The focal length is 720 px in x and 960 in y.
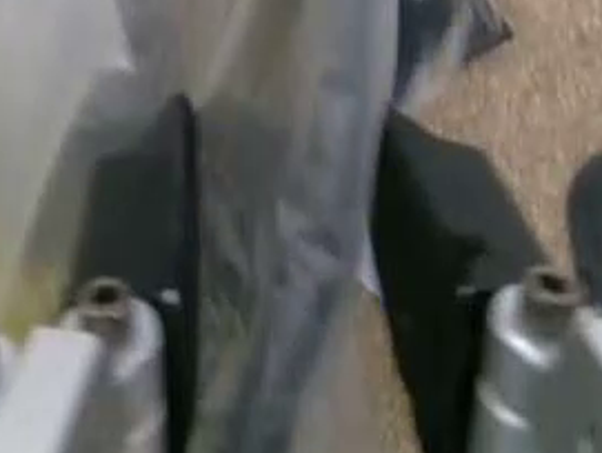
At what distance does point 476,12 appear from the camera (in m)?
0.37

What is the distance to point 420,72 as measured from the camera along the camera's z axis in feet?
1.21

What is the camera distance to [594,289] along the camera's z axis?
0.34 meters

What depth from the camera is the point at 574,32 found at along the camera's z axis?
0.37 metres

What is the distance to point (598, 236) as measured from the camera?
0.34 m

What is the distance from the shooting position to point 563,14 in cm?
37.0
